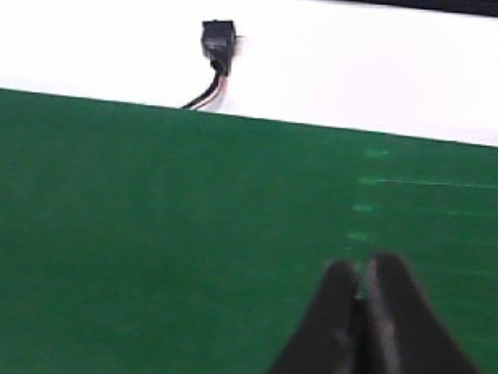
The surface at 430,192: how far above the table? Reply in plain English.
It's 2.7 inches up.
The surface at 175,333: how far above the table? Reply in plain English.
It's 2.7 inches up.
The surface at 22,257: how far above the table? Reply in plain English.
Its height is 2.7 inches.
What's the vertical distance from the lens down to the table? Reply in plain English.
The camera is at 14.0 inches.
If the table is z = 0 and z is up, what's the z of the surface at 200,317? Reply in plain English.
Its height is 2.7 inches.
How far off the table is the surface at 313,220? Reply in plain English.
Its height is 2.7 inches.
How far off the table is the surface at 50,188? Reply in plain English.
It's 2.7 inches up.
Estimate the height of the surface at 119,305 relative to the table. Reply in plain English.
It's 2.7 inches up.
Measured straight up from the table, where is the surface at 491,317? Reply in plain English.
It's 2.7 inches up.
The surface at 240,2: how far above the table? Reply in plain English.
It's 0.0 inches up.
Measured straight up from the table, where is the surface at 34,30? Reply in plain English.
It's 0.0 inches up.
